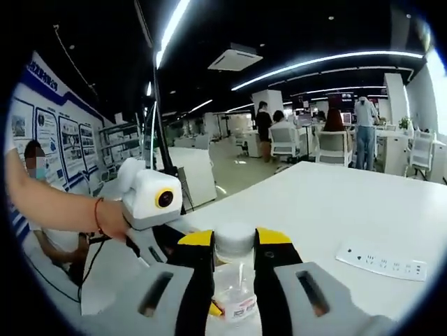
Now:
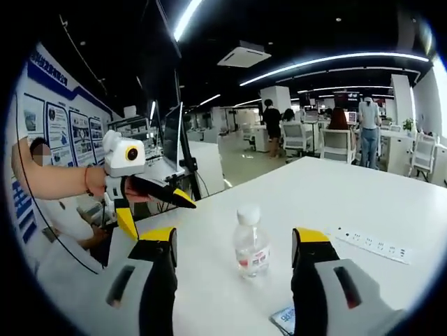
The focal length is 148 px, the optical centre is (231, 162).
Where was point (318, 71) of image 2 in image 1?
[311, 73]
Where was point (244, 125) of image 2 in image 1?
[237, 131]
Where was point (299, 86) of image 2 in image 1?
[292, 89]
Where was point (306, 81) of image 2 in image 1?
[298, 84]
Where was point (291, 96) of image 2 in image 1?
[284, 100]
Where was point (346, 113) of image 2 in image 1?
[341, 113]
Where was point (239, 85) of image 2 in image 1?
[231, 89]
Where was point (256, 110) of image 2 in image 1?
[249, 115]
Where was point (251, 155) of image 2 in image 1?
[244, 160]
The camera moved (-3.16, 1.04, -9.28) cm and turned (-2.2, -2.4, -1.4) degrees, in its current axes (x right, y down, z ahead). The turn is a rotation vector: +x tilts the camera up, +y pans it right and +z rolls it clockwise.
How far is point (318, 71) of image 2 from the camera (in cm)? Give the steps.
In image 1: (311, 73)
Lens distortion: too large to triangulate
Estimated depth: about 377.1 cm
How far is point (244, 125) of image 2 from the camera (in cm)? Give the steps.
In image 1: (237, 131)
Lens distortion: small
With the camera's turn undone = (237, 131) rotated by (2.2, 2.4, 1.4) degrees = (244, 125)
Shift in x = 244 - 244 = 0 px, too small to triangulate
Estimated depth: about 518.7 cm
